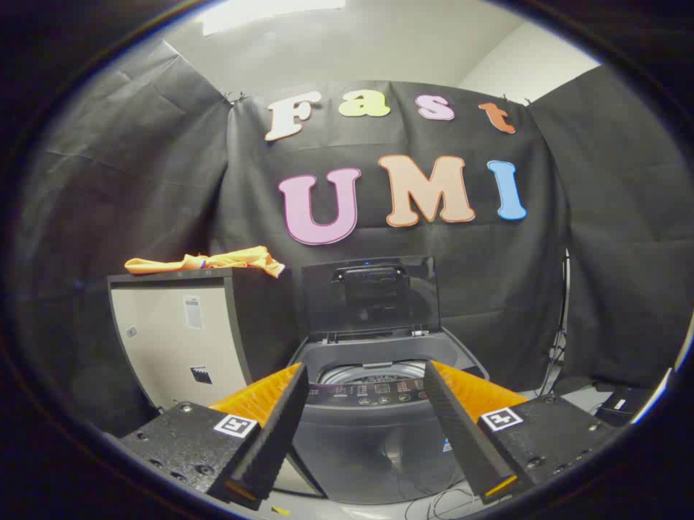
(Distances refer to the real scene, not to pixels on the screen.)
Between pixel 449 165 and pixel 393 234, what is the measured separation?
0.394 meters

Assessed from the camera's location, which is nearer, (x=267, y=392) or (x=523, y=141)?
(x=267, y=392)

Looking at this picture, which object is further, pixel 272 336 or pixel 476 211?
pixel 476 211

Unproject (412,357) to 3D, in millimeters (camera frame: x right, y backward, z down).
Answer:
(154, -511, 269)

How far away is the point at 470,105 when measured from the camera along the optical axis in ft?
2.602

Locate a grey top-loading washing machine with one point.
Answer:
[373,425]

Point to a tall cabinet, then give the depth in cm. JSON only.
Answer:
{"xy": [189, 339], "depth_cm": 32.4}

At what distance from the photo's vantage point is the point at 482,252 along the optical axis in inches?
30.49

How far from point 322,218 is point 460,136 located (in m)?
0.714

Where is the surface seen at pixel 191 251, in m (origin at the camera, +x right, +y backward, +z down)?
(-0.633, -0.811, -0.045)

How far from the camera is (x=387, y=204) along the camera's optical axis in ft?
2.643

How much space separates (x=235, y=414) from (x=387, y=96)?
4.002 feet

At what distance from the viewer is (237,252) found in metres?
0.454

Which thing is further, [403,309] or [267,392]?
[403,309]

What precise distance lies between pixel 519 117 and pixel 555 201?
1.897 ft

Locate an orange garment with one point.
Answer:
[210, 262]

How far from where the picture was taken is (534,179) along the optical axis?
75.6cm

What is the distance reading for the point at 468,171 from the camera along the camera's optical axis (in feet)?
2.580

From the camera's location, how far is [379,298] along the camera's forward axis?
59.3 cm

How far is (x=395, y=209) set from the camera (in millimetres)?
798
